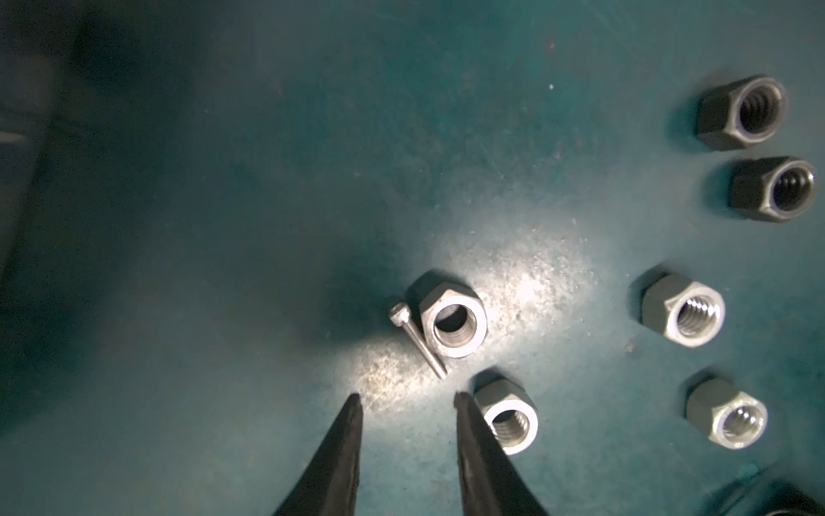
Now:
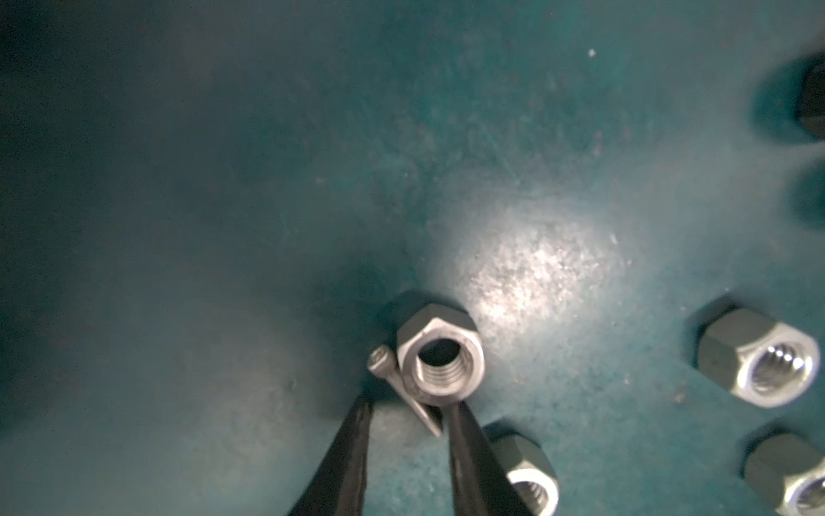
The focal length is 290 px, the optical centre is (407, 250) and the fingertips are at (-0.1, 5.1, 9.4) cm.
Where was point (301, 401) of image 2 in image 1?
[327, 348]
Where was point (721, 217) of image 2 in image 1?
[650, 206]
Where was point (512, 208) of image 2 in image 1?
[498, 197]
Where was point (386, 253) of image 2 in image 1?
[404, 229]
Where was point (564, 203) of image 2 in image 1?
[536, 193]
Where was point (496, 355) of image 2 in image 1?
[489, 313]
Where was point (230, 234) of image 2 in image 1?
[285, 213]
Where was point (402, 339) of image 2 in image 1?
[423, 307]
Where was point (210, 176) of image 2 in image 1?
[274, 168]
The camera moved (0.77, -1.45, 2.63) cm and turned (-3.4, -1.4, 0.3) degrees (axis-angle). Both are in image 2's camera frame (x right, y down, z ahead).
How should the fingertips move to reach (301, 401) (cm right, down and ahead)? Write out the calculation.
In image 1: (327, 348)
Lens distortion: small
Corrected for the turn = (327, 348) rotated by (3.4, 1.4, -0.3) degrees = (336, 329)
Shift in y = 329 - 401 = -72 px
Pixels from centre = 329 - 250 = 79 px
Depth = (focal length * move down - pixels from centre * move ahead) / shift = (290 * (-1.45) - 79 * 2.63) / (-72) = (-420.5 - 207.77) / (-72) = -628.27 / (-72) = 8.7 cm
Right of the camera ~ -3.2 cm
Down from the camera ~ 4.3 cm
From the fingertips = (right, down, depth) - fingertips = (-3.2, 4.3, 8.7) - (-0.1, 5.1, 9.4) = (-3.1, -0.8, -0.7) cm
Between the fingers? maybe
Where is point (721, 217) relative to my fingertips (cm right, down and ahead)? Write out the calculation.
In image 1: (650, 206)
Lens distortion: small
Corrected for the turn = (650, 206) rotated by (3.4, 1.4, -0.3) degrees = (665, 186)
Shift in x = 665 - 721 = -56 px
Pixels from centre = 665 - 407 = 258 px
Depth = (focal length * move right - pixels from centre * move ahead) / shift = (290 * 0.77 - 258 * 2.63) / (-56) = (223.3 - 678.54) / (-56) = -455.24 / (-56) = 8.1 cm
Right of the camera ~ 8.9 cm
Down from the camera ~ -0.8 cm
From the fingertips = (right, down, depth) - fingertips = (8.9, -0.8, 8.1) - (-0.1, 5.1, 9.4) = (9.0, -5.9, -1.3) cm
Between the fingers? no
